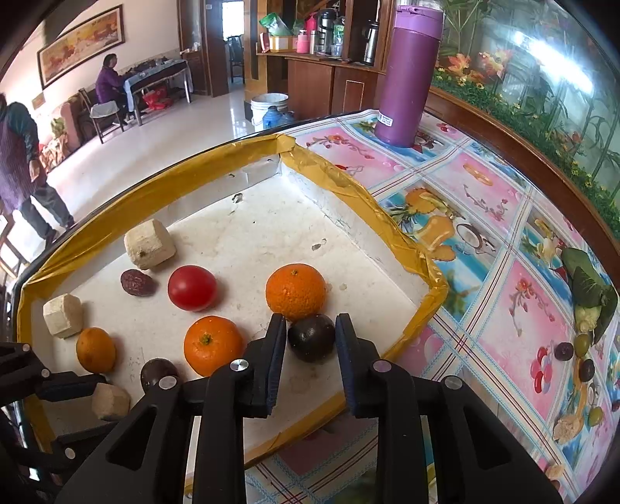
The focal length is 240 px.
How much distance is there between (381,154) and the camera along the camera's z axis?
27.6 cm

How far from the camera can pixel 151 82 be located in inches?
76.36

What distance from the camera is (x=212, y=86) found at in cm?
262.0

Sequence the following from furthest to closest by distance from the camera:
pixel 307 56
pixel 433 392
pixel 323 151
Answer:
pixel 307 56 → pixel 323 151 → pixel 433 392

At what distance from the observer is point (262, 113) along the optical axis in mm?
1464

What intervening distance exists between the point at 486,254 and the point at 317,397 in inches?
7.90

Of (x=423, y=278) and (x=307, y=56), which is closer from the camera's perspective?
(x=423, y=278)

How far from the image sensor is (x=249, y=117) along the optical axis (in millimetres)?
2001

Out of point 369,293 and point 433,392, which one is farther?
point 369,293

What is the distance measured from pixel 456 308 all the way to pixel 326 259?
0.352 feet

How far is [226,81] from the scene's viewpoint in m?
2.71

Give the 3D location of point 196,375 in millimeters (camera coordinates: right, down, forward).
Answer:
(-67, 70, 120)

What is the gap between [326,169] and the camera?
6.70 inches

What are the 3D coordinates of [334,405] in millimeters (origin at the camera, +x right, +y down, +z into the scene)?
(11, 60, 85)

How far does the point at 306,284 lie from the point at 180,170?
0.14 m

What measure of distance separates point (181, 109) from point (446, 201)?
11.712ft

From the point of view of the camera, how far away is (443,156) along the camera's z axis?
29.3cm

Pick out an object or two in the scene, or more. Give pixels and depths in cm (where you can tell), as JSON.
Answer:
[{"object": "floor", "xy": [163, 155], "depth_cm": 170.8}, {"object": "dining table", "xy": [161, 76]}, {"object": "long framed painting", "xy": [80, 43]}]
